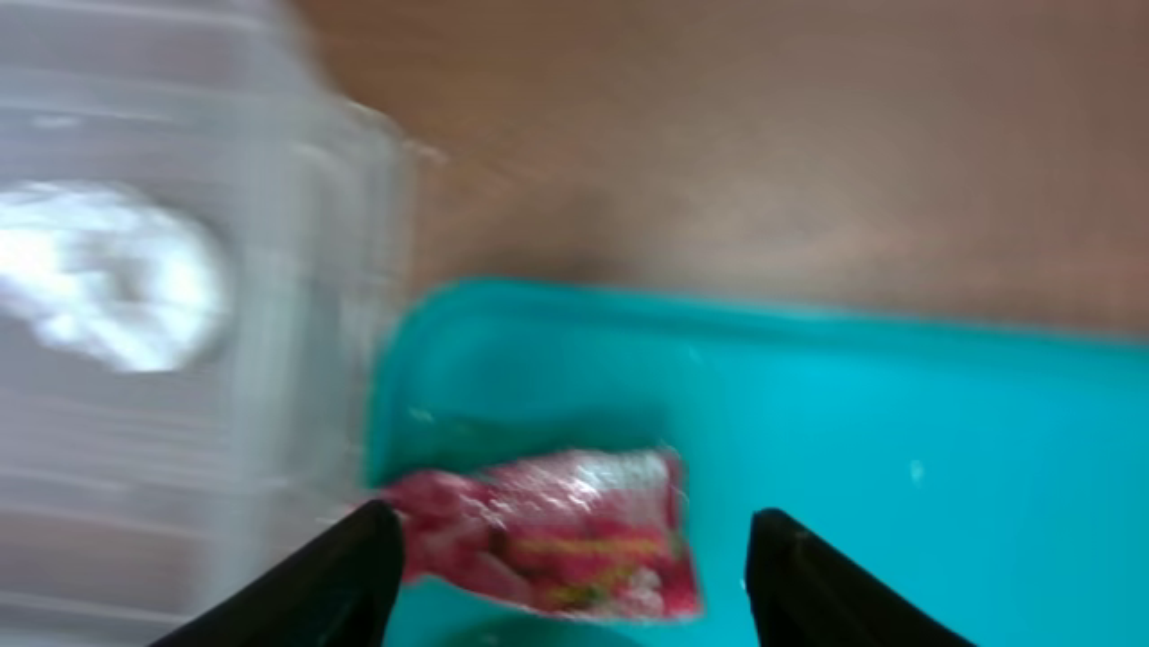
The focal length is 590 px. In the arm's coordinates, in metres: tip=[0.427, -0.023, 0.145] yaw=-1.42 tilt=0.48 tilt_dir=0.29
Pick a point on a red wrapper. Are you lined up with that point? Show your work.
Red wrapper: at (548, 532)
Where the gripper would land: (598, 413)
Offset right in the image ≈ -0.018 m
Offset up in the image ≈ -0.044 m
Image right, in the arm's axes = (cos(yaw), sin(yaw)) = (cos(-1.42), sin(-1.42)) = (0.150, -0.989)
Image up, in the arm's axes = (-sin(yaw), cos(yaw)) = (0.989, 0.150)
Move = offset right × image right + offset up × image up = -0.018 × (0.150, -0.989) + (-0.044) × (0.989, 0.150) = (-0.046, 0.011) m
Goal = tip + move = (0.427, -0.023) + (-0.046, 0.011) = (0.381, -0.012) m
Length of the move = √((-0.046)² + 0.011²) = 0.047 m
Lined up (within 0.02 m)? 0.047 ≥ 0.02, so no
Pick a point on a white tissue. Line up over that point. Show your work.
White tissue: at (114, 277)
Where the gripper would land: (598, 413)
Offset right in the image ≈ -0.169 m
Offset up in the image ≈ 0.051 m
Image right, in the arm's axes = (cos(yaw), sin(yaw)) = (cos(-1.42), sin(-1.42)) = (0.150, -0.989)
Image up, in the arm's axes = (-sin(yaw), cos(yaw)) = (0.989, 0.150)
Move = offset right × image right + offset up × image up = -0.169 × (0.150, -0.989) + 0.051 × (0.989, 0.150) = (0.025, 0.175) m
Goal = tip + move = (0.427, -0.023) + (0.025, 0.175) = (0.452, 0.152) m
Length of the move = √(0.025² + 0.175²) = 0.177 m
Lined up before the move (within 0.02 m)? 0.177 ≥ 0.02, so no
